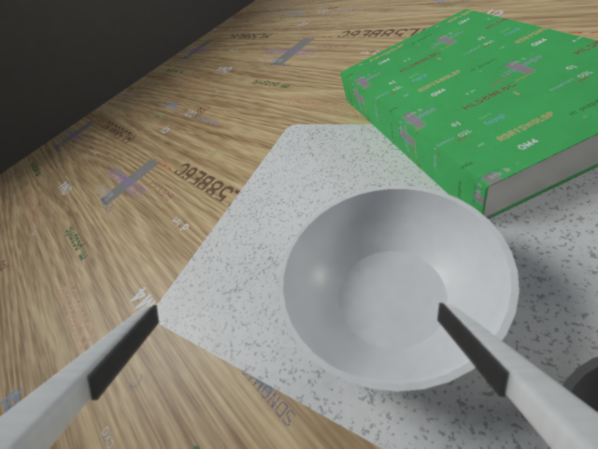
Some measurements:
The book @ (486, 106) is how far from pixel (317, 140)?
161 millimeters.
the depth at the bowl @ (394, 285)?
199 millimeters.
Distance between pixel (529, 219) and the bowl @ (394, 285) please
99 millimeters.
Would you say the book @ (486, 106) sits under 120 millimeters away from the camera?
No.
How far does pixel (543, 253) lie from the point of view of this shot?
185 millimeters.
